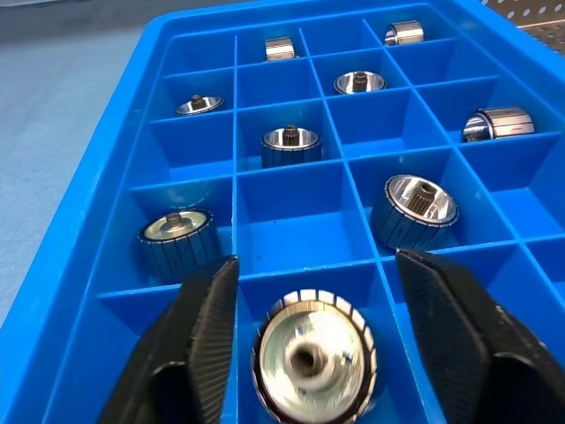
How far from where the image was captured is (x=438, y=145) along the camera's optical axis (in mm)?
177

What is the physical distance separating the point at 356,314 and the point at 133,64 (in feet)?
0.647

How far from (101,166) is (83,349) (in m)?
0.074

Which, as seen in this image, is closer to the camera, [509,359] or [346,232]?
[509,359]

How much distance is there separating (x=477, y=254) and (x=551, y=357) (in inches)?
2.95

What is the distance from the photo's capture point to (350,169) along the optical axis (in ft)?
0.560

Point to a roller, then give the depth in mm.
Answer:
[313,358], 112 mm

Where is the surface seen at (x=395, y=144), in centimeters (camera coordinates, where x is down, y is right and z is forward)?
(-4.5, 7.1, 21.9)

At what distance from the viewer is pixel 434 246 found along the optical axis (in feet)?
0.526

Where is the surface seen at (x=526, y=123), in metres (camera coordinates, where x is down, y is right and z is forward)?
(-0.046, 0.122, 0.171)

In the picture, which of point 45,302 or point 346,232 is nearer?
point 45,302

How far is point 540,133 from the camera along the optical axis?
16.1 centimetres

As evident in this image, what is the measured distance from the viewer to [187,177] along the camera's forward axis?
0.709 feet

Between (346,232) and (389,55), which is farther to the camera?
(389,55)

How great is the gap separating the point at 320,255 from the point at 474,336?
11.1 cm

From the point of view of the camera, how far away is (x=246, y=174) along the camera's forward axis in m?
0.166

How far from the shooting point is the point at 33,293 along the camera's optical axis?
10.3 cm

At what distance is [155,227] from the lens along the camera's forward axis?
159 mm
